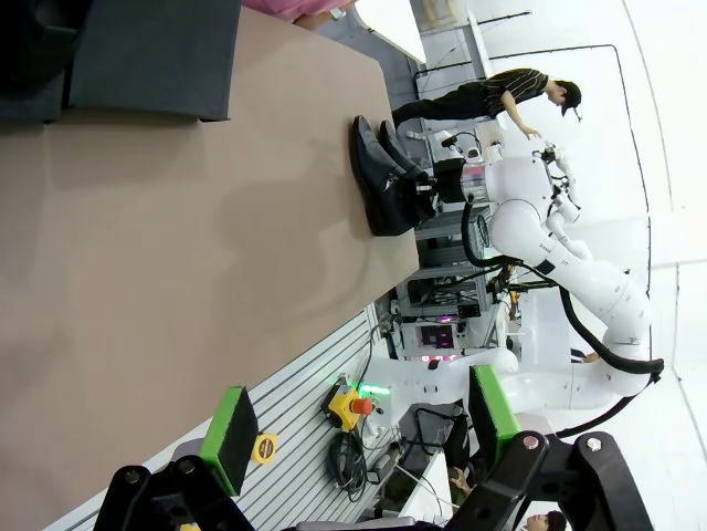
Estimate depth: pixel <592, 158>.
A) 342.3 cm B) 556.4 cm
A)
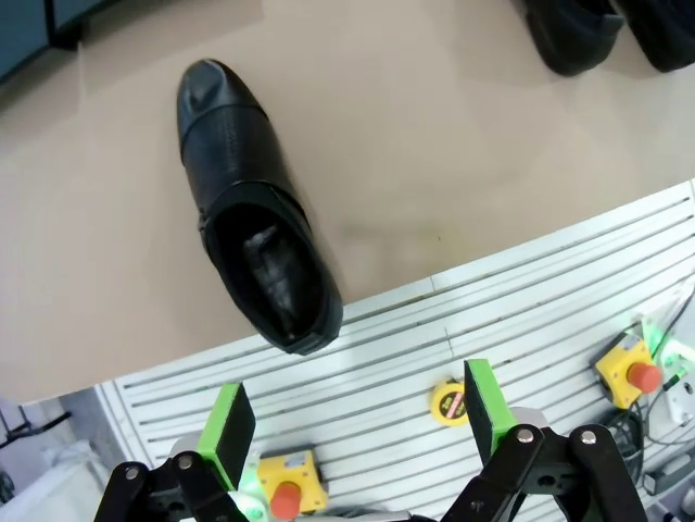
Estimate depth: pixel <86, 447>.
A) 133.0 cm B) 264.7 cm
A)
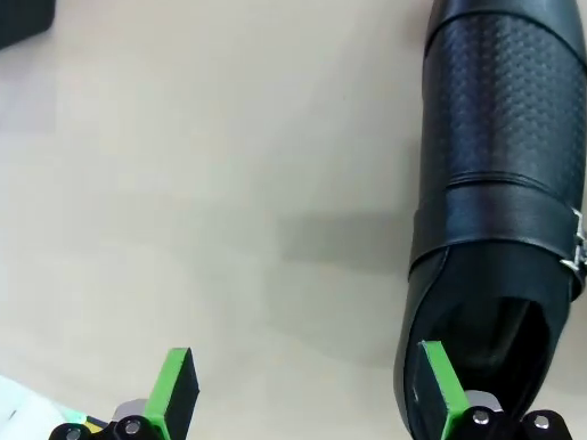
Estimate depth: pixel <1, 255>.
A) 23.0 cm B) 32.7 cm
B)
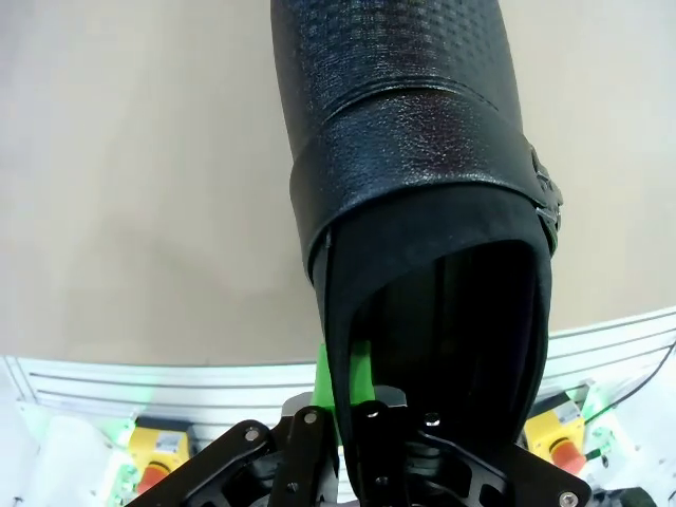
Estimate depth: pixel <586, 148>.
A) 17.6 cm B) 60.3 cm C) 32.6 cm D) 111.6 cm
A)
